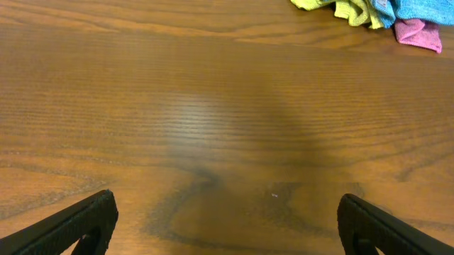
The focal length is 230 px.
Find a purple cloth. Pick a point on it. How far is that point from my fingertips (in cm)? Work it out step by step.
Where the fingertips would meet: pixel (224, 210), depth: about 9.5 cm
Purple cloth: pixel (416, 31), depth: about 31.4 cm
Ahead = object depth - fingertip depth = 31.4 - 9.5 = 21.9 cm
Right of the fingertips: about 26.5 cm
Down from the fingertips: about -16.6 cm
Straight-line distance = sqrt(ahead^2 + right^2 + down^2) = sqrt(21.9^2 + 26.5^2 + (-16.6)^2) = 38.2 cm
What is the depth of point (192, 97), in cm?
23.3
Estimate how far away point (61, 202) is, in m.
0.170
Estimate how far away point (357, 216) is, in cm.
7.9
